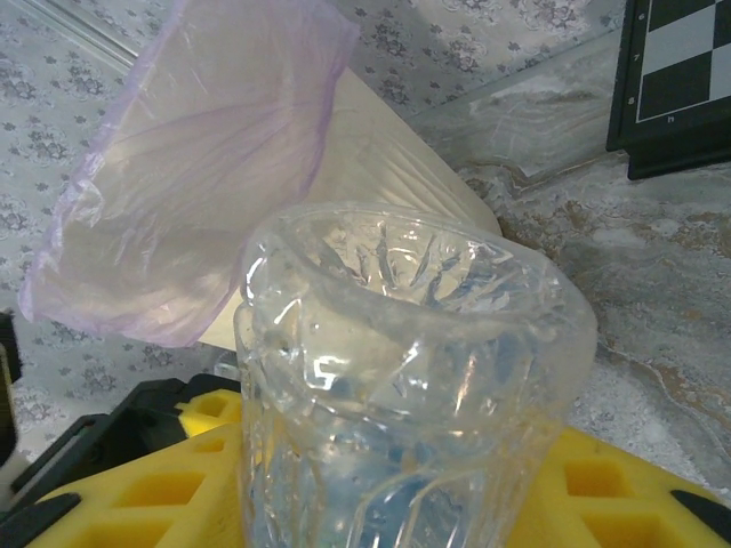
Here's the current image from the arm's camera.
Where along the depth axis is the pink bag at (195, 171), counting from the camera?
21.1 cm.

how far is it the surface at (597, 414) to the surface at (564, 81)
31.2 cm.

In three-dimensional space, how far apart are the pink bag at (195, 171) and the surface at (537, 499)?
19.9 cm.

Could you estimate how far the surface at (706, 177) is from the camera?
29.3 cm.

